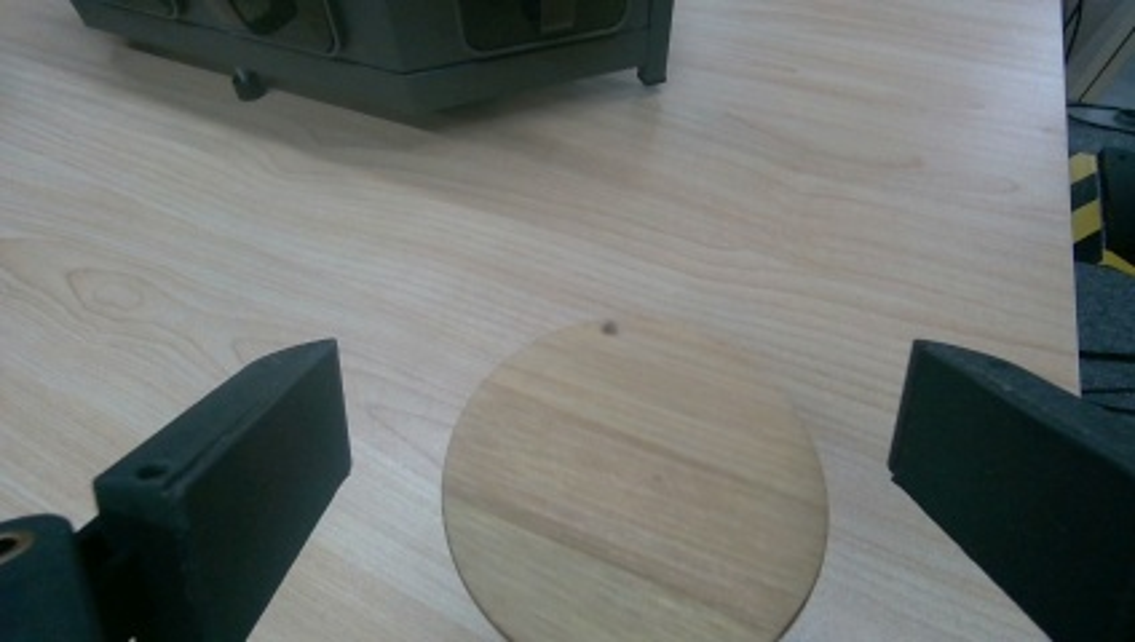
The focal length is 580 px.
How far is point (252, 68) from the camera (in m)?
0.300
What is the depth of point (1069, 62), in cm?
123.4
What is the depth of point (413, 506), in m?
0.180
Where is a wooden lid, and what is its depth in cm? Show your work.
Location: (635, 474)
Edge pixels: (445, 480), (823, 480)
Size in the image = 823 − 445 = 378 px
True size ≈ 6.4 cm
Depth = focal length × true size / size in the image = 580 × 6.4 / 378 = 9.8 cm
